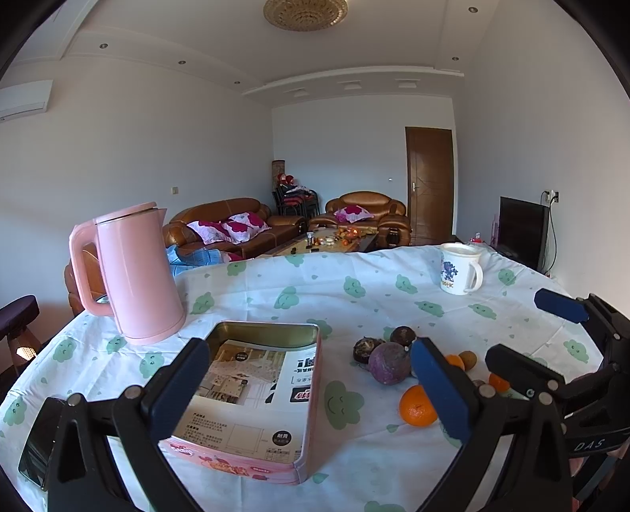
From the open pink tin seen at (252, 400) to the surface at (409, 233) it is 3.49 metres.
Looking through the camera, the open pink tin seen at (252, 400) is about 0.23 metres away.
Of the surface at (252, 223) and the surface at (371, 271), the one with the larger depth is the surface at (252, 223).
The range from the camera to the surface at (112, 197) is 1.77 metres.
